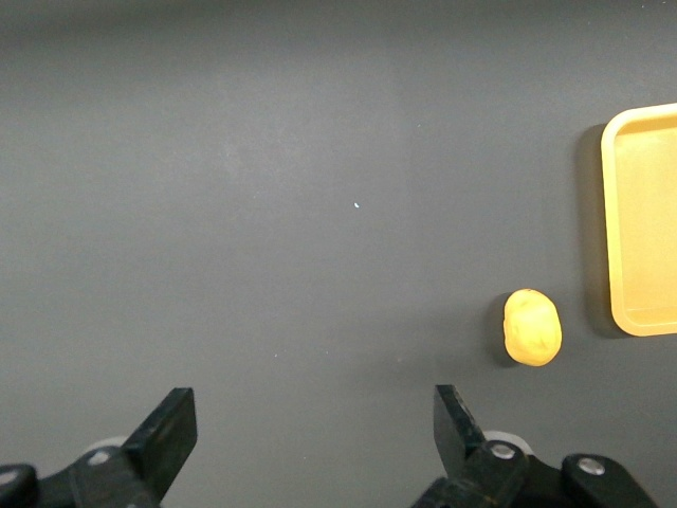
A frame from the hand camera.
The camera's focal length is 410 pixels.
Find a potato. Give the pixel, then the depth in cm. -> x=533, y=327, 46.2 centimeters
